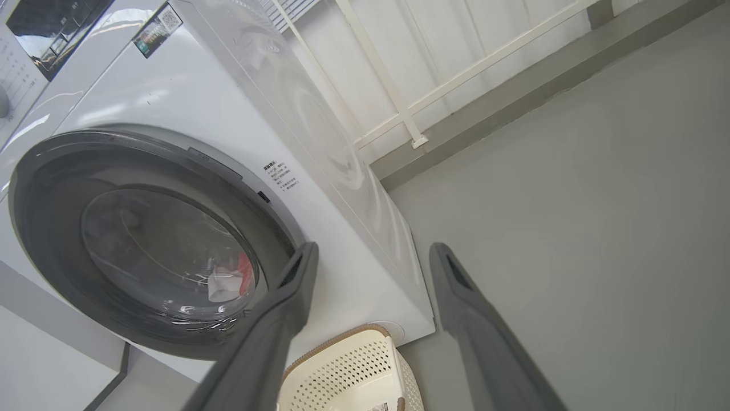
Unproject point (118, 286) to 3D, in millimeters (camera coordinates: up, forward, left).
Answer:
(-154, 507, 460)

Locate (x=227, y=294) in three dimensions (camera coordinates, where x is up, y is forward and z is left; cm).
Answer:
(-18.6, 57.5, 28.4)

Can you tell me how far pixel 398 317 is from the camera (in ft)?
1.80

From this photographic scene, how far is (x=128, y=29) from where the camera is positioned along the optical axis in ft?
1.00

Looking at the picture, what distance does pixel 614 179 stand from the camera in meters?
0.62

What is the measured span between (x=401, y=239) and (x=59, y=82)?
63.5cm

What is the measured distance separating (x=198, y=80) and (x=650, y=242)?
0.76 m

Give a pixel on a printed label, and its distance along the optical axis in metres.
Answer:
(278, 174), 0.395 metres

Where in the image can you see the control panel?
(52, 23)

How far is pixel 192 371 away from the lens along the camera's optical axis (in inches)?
24.67

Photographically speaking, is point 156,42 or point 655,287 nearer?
point 156,42

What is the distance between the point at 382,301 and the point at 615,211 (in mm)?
510

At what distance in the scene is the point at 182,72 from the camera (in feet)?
1.08

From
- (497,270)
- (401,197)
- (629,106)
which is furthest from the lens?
(401,197)

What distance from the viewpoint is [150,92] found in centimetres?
33.9

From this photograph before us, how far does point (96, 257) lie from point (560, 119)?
1.24 meters

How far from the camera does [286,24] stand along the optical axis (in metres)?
1.01

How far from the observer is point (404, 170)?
1.16 m

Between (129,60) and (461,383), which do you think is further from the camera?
(461,383)
